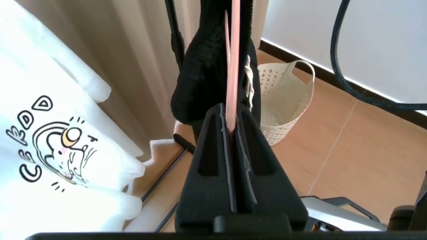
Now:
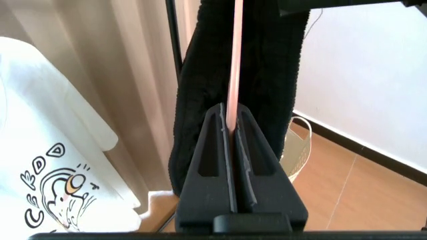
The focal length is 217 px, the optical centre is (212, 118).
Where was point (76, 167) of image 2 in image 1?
[69, 120]
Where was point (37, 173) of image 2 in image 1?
[26, 127]
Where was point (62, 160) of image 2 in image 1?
[51, 113]
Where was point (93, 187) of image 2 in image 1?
[92, 139]
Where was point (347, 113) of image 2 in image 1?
[353, 55]
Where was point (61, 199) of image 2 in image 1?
[60, 152]
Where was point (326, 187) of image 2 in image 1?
[324, 131]
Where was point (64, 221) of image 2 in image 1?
[66, 173]
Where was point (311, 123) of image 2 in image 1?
[314, 67]
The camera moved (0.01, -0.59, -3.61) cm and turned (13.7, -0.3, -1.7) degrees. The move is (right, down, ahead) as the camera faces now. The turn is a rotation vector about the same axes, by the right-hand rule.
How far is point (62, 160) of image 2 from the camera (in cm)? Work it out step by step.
Same point in image 1: (51, 113)
Lens distortion: small
With the camera's turn undone = (51, 113) rotated by (-13.7, 0.3, 1.7) degrees = (49, 161)
Disparity in x = 49 - 62 = -13 px
Pixels from centre = 49 - 212 = -163 px
Depth = (focal length × move right - pixels from centre × move ahead) / disparity = (217 × 0.01 - (-163) × (-3.61)) / (-13) = (2.17 - 588.43) / (-13) = -586.26 / (-13) = 45.1 cm
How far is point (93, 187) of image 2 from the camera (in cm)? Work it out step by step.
Same point in image 1: (92, 139)
Lens distortion: small
With the camera's turn undone = (92, 139) rotated by (-13.7, 0.3, 1.7) degrees = (86, 190)
Disparity in x = 86 - 93 = -7 px, too small to triangulate
Depth ≈ 56.4 cm
